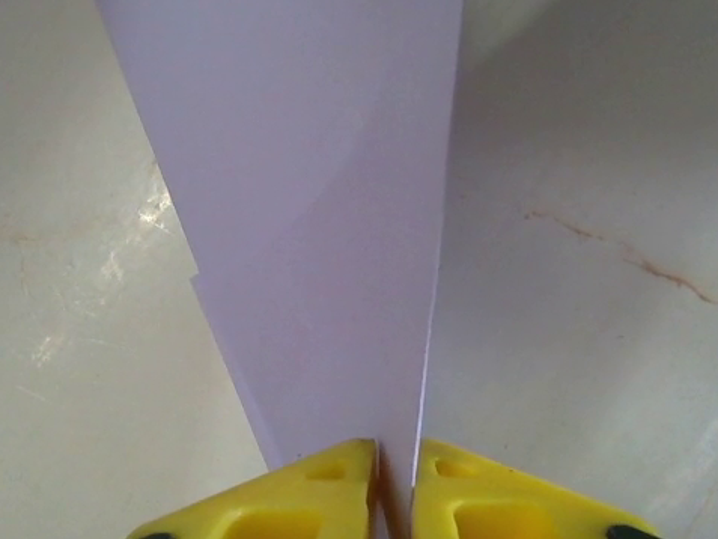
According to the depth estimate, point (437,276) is 4.7 inches from the camera.
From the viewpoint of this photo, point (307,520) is 2.8 inches away.
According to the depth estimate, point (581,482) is 4.4 inches from the camera.
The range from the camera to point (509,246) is 4.6 inches.
